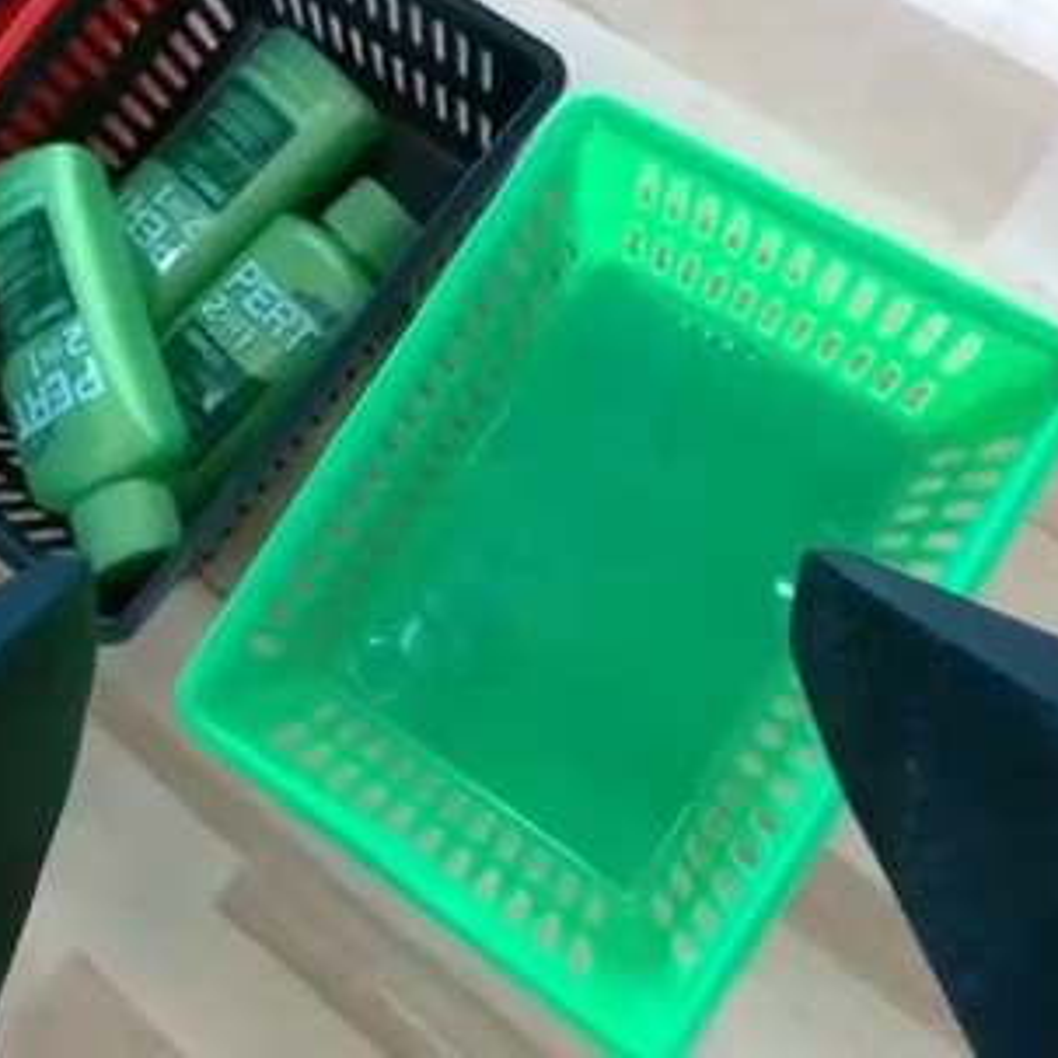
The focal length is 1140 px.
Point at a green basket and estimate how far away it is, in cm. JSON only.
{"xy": [895, 326], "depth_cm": 22.7}
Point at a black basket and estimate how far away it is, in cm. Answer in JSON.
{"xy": [406, 12], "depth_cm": 25.6}
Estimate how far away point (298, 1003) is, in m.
0.262
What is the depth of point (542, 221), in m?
0.244
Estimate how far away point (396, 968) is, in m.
0.259
